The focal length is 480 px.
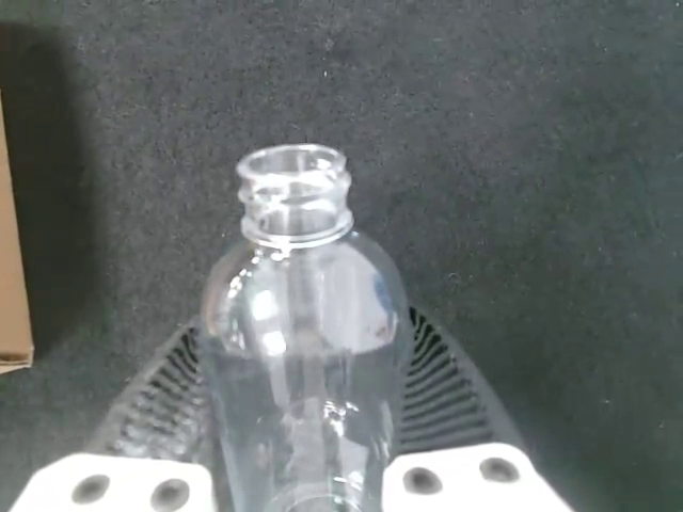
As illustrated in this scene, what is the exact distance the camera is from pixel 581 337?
17.7cm

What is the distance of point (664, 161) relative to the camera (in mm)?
190

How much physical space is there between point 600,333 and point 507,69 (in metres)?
0.111

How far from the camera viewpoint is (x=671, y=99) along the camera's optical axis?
19.6 cm

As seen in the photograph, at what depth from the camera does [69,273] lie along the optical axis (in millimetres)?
187

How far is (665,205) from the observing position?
0.611 ft

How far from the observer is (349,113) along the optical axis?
199 millimetres

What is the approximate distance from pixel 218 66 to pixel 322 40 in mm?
46

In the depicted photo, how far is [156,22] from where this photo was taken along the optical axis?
0.212 metres

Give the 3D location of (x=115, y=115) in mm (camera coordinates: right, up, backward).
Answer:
(-91, 56, -202)

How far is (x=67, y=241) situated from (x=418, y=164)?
0.141 m

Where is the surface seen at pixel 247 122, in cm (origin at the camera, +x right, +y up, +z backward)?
(-3.6, 5.3, -19.9)

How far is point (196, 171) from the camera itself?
0.195m

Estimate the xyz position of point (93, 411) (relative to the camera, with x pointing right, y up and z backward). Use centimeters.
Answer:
(-8.7, -5.8, -17.5)

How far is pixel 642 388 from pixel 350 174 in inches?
5.19

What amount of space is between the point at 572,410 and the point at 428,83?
0.136 meters

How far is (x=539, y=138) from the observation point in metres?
0.194

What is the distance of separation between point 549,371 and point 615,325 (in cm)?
3.0
